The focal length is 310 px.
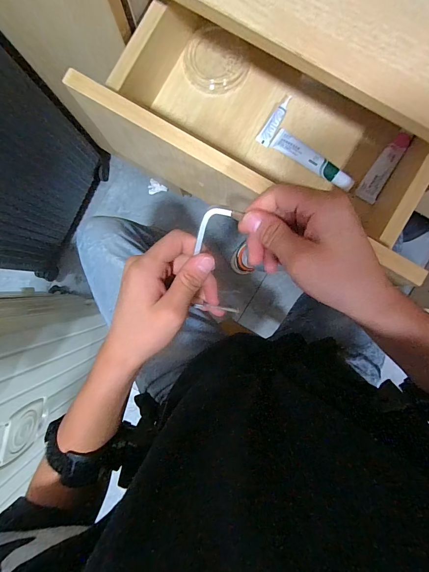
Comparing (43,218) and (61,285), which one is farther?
(61,285)

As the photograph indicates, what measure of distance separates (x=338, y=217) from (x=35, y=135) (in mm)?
753

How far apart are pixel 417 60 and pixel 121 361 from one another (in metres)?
0.37

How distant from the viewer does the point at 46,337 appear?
573 mm

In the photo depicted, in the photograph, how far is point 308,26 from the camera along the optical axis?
10.79 inches

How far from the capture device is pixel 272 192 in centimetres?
23.6

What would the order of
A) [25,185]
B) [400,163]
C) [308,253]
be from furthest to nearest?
[25,185] > [400,163] > [308,253]

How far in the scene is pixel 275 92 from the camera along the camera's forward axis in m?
0.41

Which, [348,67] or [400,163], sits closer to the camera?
[348,67]

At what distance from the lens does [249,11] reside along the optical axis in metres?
0.28

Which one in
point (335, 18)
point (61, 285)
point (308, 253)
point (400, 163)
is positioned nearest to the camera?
point (308, 253)

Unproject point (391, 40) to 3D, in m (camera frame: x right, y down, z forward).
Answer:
(0.156, -0.216, 0.272)

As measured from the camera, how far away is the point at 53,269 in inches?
38.69

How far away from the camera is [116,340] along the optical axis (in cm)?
25.7

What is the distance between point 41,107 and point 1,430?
65.1 cm

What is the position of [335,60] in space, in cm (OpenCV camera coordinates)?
(10.8, -20.1, 27.4)

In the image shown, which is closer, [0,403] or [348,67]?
[348,67]

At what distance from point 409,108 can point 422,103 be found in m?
0.01

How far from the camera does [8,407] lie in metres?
0.51

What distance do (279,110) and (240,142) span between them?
0.06 metres

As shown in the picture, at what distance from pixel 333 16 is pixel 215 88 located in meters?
0.18

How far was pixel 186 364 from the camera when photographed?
0.50 metres

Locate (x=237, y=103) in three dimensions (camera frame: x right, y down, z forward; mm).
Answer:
(31, -246, 415)
